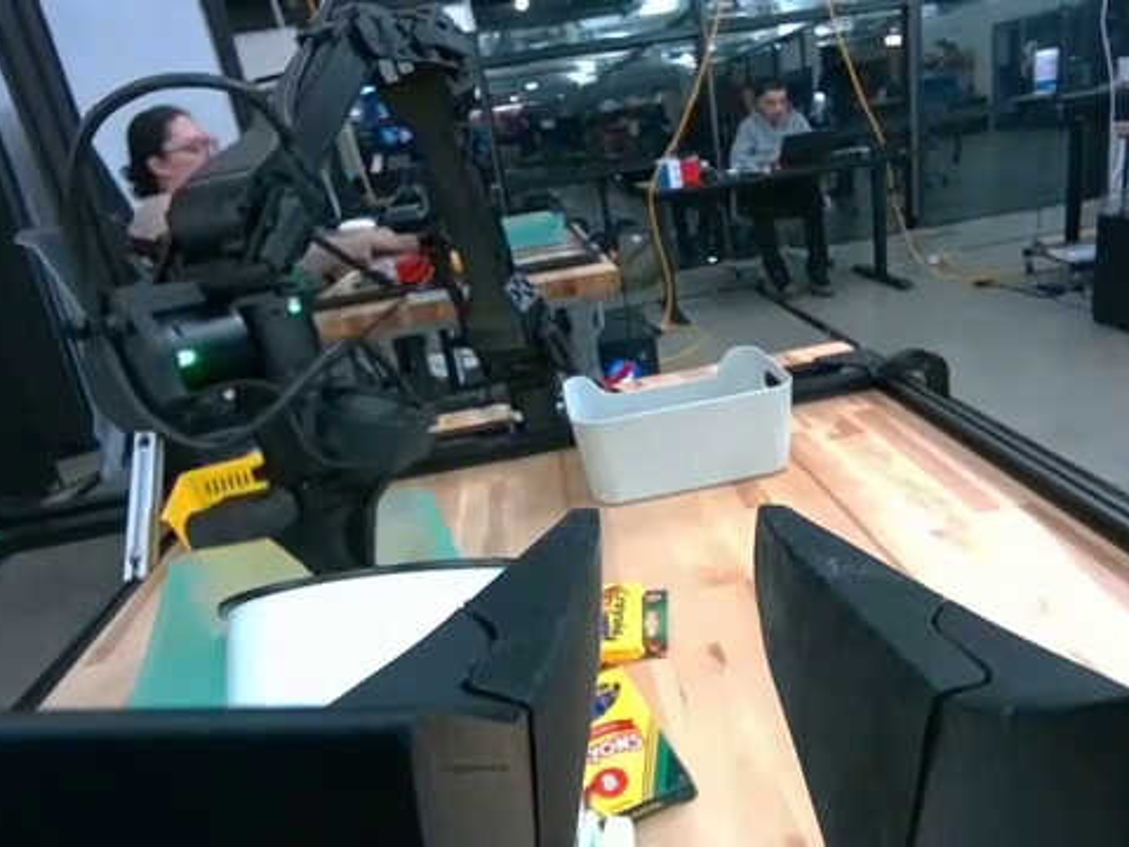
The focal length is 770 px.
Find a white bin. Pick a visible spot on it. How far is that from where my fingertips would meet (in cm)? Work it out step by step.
Where the fingertips would meet: at (691, 551), depth ~ 10.9 cm
White bin: at (683, 436), depth ~ 65.3 cm
Ahead = object depth - fingertip depth = 65.3 - 10.9 = 54.4 cm
Right of the fingertips ~ 4.6 cm
Down from the fingertips ~ -0.5 cm
Straight-line distance = sqrt(ahead**2 + right**2 + down**2) = sqrt(54.4**2 + 4.6**2 + (-0.5)**2) = 54.6 cm
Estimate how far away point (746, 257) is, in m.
4.764
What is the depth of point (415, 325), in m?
1.711
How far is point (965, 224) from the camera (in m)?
4.930
